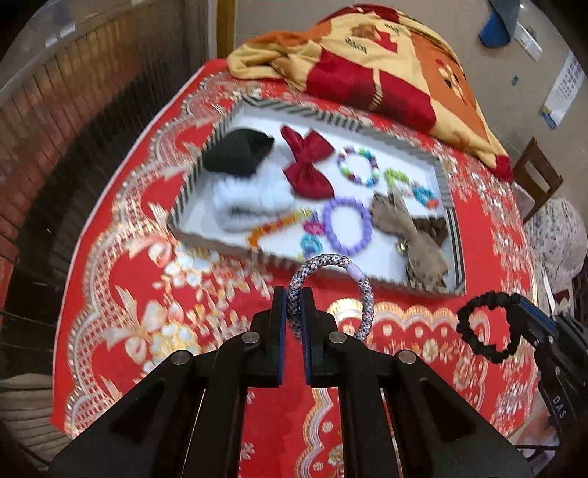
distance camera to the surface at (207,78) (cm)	35.2
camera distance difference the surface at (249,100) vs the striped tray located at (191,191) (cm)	6.7
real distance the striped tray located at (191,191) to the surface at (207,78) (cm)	31.8
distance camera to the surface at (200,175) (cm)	22.9
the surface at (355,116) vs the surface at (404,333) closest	surface at (404,333)
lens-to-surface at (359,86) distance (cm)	33.2
